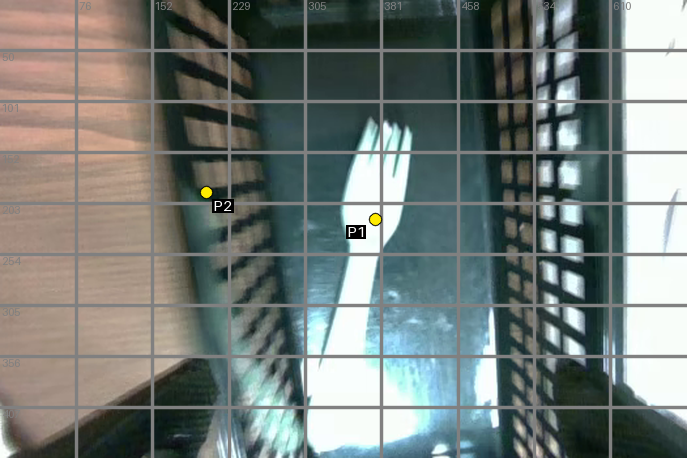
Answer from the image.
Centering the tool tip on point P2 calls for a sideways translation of 2.0 inches left.
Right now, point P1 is 4.4 inches from the gripper tips.
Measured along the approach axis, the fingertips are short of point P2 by 1.9 inches.
